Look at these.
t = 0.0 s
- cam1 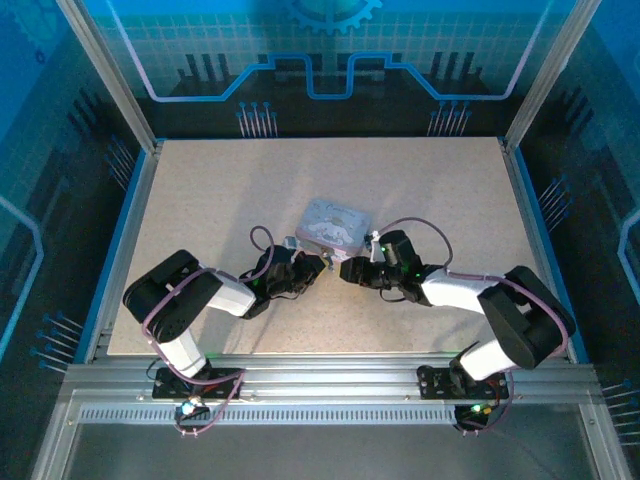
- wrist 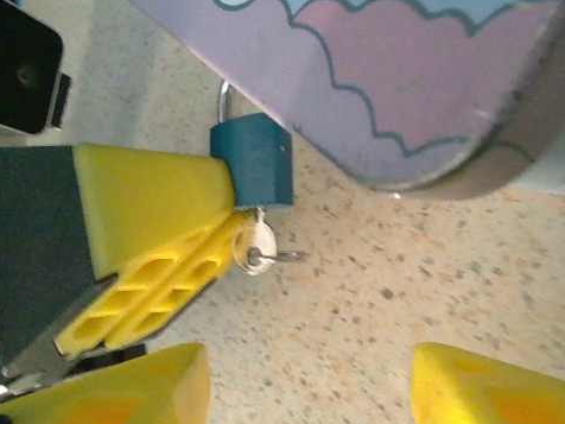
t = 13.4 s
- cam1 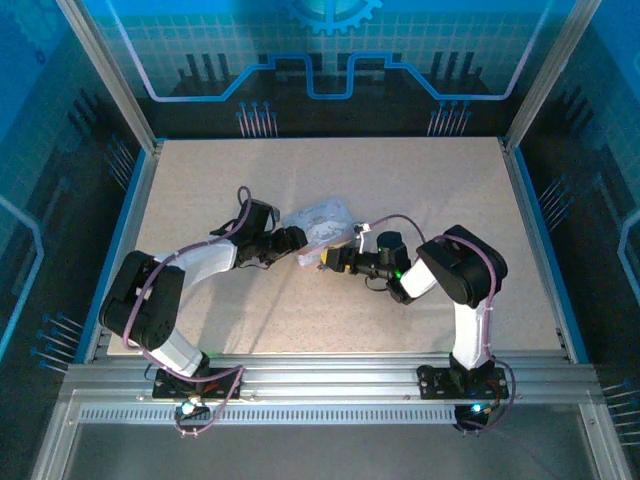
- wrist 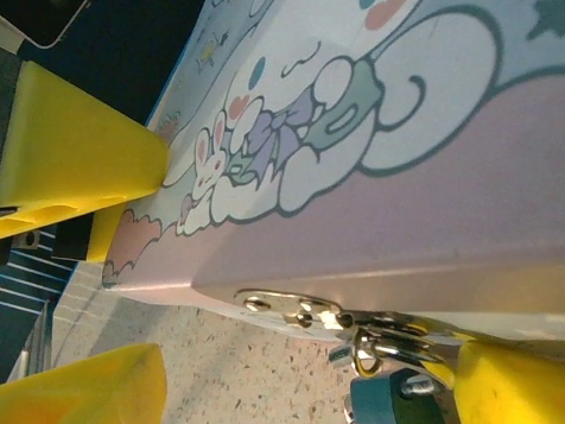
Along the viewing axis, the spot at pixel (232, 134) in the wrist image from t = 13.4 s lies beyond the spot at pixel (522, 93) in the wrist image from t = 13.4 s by fifty-nine millimetres.
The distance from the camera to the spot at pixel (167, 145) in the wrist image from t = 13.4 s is one hundred thirty-four millimetres.
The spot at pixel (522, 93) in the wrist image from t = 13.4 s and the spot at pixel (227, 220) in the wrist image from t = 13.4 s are fifty-three millimetres apart.
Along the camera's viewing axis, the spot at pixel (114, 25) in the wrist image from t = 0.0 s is three hundred eighteen millimetres out.
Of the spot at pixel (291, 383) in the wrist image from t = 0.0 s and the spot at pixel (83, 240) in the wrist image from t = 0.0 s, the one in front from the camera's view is the spot at pixel (83, 240) in the wrist image from t = 0.0 s.
